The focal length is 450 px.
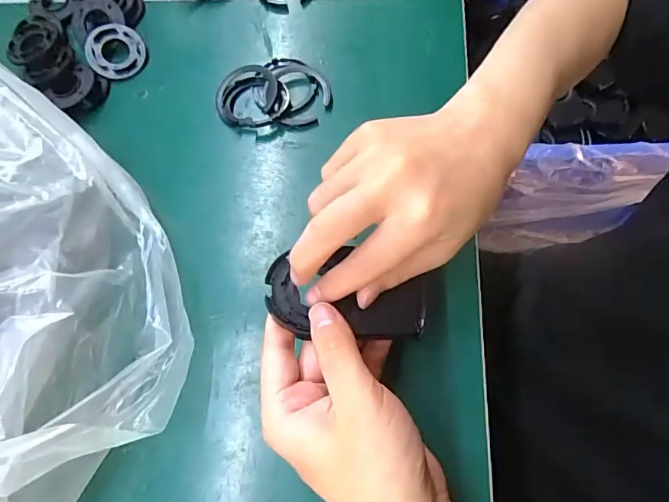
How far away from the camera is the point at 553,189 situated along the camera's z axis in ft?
2.306

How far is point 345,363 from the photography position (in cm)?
21.0

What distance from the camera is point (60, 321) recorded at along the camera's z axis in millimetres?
245

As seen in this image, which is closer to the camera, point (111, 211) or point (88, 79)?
point (111, 211)

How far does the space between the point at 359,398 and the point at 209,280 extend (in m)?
0.152

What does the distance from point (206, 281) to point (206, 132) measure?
0.121m

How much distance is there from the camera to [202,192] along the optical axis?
13.03 inches

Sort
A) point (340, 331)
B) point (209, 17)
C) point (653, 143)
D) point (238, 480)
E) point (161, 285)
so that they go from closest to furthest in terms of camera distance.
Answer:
point (340, 331), point (238, 480), point (161, 285), point (209, 17), point (653, 143)

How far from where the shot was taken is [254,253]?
1.031ft

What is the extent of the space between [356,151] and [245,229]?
0.117m

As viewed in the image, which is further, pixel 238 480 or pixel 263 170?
pixel 263 170

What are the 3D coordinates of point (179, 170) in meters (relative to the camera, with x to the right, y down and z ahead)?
(-0.114, -0.060, 0.337)

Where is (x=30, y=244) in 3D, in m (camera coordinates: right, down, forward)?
(-0.179, -0.004, 0.272)

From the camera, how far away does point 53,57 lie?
364 millimetres

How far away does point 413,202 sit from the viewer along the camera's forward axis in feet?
0.687

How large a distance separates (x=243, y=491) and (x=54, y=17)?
406mm

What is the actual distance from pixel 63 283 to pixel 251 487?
16.0cm

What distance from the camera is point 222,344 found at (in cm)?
29.4

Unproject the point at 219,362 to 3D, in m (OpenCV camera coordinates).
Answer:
(-0.074, 0.072, 0.290)

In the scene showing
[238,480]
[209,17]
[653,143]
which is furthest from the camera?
[653,143]

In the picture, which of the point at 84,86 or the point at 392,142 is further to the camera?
the point at 84,86

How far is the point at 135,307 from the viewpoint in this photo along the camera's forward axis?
0.296 m

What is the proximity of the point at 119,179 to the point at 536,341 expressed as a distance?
375mm
